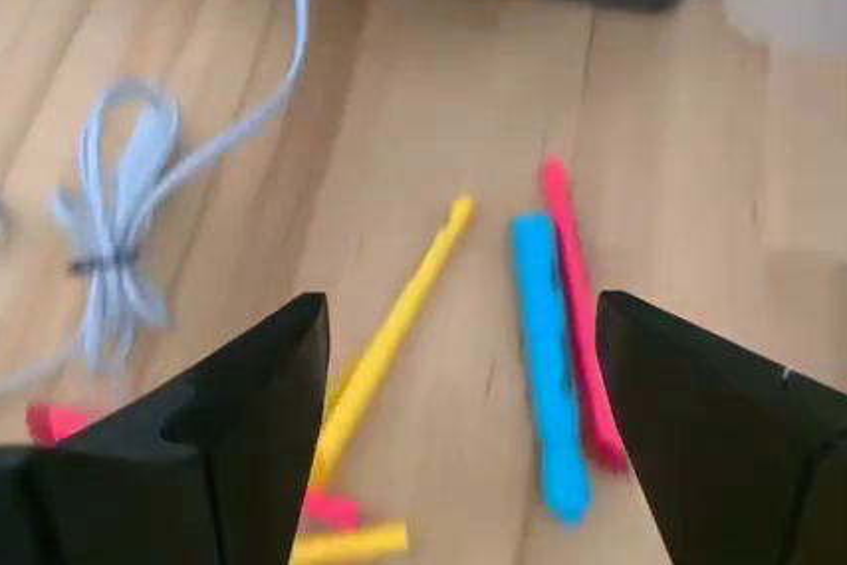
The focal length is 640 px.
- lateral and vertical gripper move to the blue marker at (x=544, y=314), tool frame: 44 mm to the right; 72 mm down.
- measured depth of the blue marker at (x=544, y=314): 261 mm.
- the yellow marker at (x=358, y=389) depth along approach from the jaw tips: 121 mm.
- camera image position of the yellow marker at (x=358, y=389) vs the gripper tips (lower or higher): Lower.
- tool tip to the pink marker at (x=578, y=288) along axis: 149 mm.
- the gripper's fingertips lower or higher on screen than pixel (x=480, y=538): Higher.
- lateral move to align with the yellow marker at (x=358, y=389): 31 mm to the left.
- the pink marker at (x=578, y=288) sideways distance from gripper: 61 mm to the right.
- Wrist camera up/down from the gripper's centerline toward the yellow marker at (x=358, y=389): Down.
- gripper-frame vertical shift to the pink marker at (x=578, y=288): 67 mm down.
